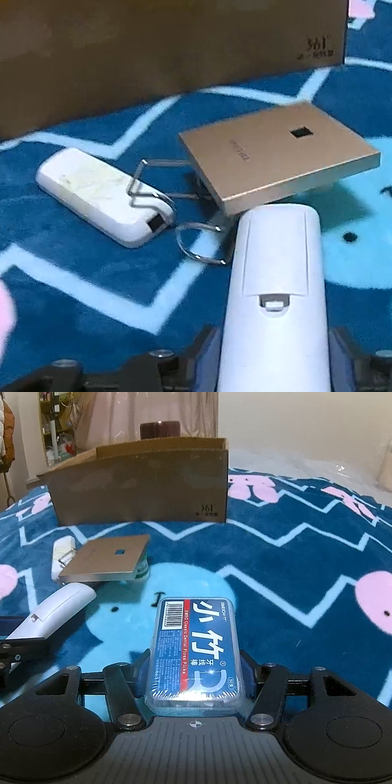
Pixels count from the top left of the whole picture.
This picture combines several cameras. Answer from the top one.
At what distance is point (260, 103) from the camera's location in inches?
13.79

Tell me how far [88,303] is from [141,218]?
5.6cm

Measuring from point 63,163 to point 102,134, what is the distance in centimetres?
5.6

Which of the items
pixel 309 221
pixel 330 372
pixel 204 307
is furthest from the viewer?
pixel 204 307

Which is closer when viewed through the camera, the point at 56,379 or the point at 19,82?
the point at 56,379

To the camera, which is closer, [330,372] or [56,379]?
[56,379]

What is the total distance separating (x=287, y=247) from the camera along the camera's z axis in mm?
170

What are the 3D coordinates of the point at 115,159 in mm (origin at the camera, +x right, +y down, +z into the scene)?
(-58, -27, 315)

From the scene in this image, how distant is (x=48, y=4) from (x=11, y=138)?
12.1 centimetres

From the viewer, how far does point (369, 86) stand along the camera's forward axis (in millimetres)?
355

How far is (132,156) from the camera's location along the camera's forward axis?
315 millimetres

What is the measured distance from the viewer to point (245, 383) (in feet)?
0.414

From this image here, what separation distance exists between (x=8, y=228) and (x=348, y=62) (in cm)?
33.1

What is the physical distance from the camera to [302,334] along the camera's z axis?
0.448 feet

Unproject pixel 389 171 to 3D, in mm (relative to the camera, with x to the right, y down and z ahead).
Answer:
(122, -17, 263)

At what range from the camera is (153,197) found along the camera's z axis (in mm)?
250

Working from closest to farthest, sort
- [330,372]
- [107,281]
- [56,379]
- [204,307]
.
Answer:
[56,379] → [330,372] → [204,307] → [107,281]

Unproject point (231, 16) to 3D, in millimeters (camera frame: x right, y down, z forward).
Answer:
(24, -148, 345)

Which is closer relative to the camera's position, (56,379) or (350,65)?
(56,379)

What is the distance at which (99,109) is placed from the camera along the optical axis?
37.1 cm

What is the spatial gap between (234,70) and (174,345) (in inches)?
10.28

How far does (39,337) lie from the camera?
200mm

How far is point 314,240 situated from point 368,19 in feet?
1.388
